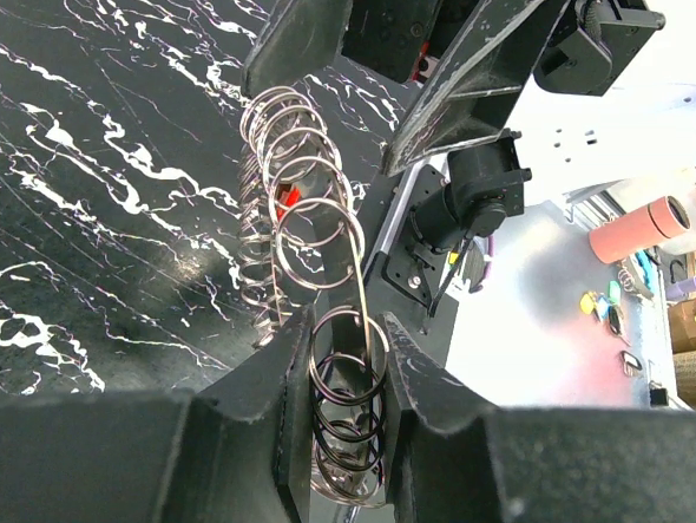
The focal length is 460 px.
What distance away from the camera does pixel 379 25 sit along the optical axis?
0.708 feet

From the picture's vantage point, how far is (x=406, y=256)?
20.27 inches

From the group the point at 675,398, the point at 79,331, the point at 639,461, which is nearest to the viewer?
the point at 639,461

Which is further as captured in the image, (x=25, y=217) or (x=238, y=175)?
(x=238, y=175)

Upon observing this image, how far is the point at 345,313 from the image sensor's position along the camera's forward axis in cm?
11.0

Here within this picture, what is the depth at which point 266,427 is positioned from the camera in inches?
2.67

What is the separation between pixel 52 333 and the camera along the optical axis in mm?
313

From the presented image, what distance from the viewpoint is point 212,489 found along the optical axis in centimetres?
5.1

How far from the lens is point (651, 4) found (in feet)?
0.946

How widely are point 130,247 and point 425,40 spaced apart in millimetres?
273

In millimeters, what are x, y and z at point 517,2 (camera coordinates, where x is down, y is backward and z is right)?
(-91, -159, 60)

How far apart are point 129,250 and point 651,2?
407 mm

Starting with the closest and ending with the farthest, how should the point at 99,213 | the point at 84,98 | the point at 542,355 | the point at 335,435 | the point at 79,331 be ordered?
1. the point at 335,435
2. the point at 79,331
3. the point at 99,213
4. the point at 84,98
5. the point at 542,355

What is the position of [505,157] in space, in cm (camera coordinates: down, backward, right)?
(-10.1, -44.2, 15.3)

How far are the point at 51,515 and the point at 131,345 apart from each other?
339mm

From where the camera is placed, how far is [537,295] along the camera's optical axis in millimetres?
635

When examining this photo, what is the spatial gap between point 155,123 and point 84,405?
437 millimetres

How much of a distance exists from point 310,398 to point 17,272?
11.68 inches

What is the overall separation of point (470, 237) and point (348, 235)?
0.402 metres

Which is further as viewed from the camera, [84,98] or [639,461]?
[84,98]

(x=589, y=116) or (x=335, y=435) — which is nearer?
(x=335, y=435)

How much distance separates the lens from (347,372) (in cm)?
11.4

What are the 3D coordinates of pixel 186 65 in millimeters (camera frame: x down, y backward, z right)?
(-199, -466, -163)
